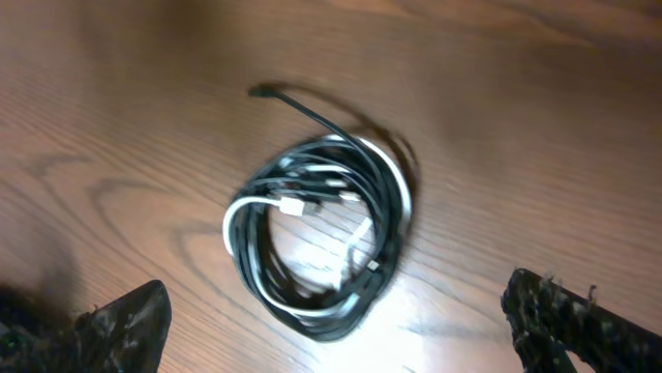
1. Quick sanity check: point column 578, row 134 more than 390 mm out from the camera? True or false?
false
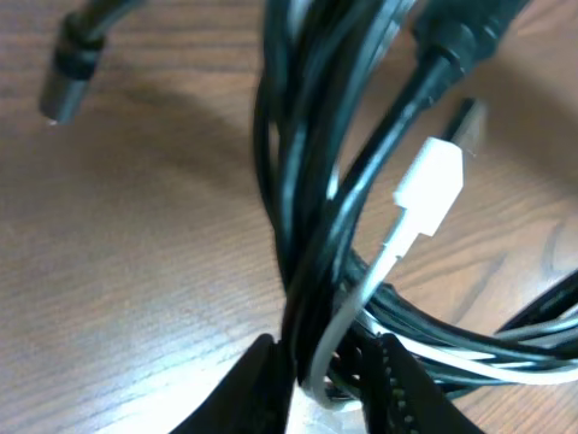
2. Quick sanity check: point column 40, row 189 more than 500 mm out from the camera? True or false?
false
